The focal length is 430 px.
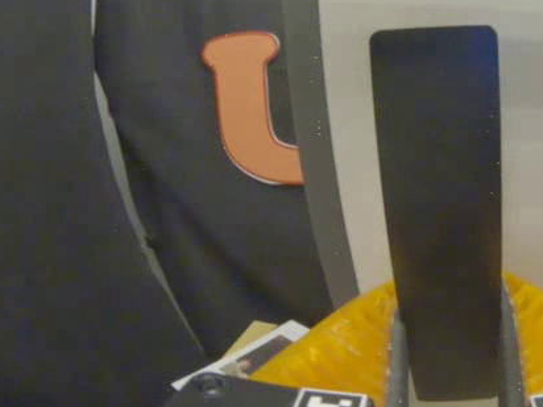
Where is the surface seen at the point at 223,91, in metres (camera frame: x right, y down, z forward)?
(-0.088, -0.204, 0.689)

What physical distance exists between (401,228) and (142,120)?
79.0cm

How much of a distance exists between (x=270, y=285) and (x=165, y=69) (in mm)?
490

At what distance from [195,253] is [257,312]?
179 mm

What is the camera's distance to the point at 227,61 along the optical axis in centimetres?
66.5

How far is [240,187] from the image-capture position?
0.75 m

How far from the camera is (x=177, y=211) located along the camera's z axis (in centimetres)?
85.3

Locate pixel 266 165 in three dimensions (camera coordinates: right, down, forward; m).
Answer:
(-0.007, -0.070, 0.699)

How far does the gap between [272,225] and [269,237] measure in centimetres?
2.9

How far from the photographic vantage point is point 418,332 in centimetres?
12.4

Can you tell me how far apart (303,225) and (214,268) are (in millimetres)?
254

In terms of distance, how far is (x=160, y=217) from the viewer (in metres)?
0.89

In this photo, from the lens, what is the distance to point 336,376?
0.315 ft

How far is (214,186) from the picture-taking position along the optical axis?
2.543ft

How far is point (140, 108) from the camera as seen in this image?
32.10 inches

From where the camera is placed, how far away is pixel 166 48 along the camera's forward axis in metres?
0.74

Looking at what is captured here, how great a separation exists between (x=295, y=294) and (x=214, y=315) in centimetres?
24.8

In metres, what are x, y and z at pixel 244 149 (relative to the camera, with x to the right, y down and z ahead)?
(-0.046, -0.099, 0.710)
